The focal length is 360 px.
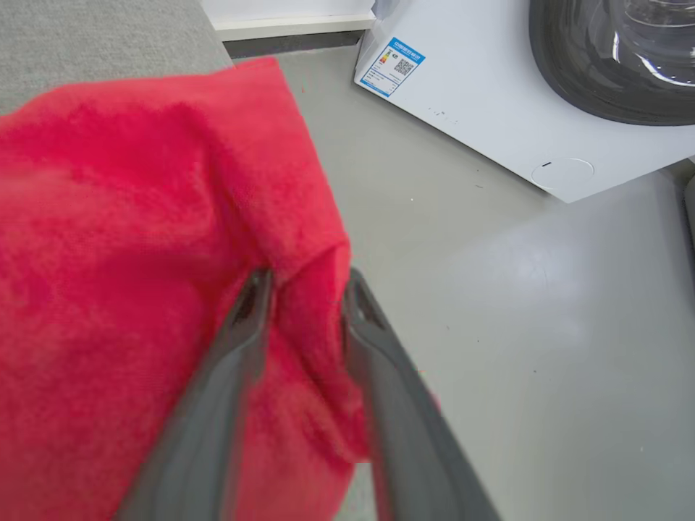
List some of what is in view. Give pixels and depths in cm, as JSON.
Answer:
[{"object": "washer", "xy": [489, 94], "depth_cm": 68.4}, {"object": "floor", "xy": [527, 326], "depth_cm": 75.3}]

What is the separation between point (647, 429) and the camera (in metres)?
0.83

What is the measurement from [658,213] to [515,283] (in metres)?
0.73

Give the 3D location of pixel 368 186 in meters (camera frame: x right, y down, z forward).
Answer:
(0.037, -0.141, 0.678)

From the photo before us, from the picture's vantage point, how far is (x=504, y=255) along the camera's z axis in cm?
78.7

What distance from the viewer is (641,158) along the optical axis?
754 mm

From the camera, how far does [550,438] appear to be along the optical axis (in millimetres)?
696

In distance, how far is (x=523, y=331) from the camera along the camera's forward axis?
744mm

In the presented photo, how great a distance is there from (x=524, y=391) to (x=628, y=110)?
1.649ft

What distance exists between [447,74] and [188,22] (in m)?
0.58

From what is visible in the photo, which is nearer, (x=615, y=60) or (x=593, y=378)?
(x=615, y=60)

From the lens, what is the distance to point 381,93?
2.357ft

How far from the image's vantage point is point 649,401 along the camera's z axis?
0.86 m

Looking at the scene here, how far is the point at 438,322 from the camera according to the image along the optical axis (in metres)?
0.66

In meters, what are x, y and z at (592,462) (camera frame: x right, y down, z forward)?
(0.470, 0.388, 0.729)

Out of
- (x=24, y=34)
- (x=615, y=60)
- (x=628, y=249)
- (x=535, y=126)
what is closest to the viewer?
(x=24, y=34)

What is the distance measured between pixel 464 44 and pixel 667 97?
1.012 feet

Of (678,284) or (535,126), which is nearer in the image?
(535,126)
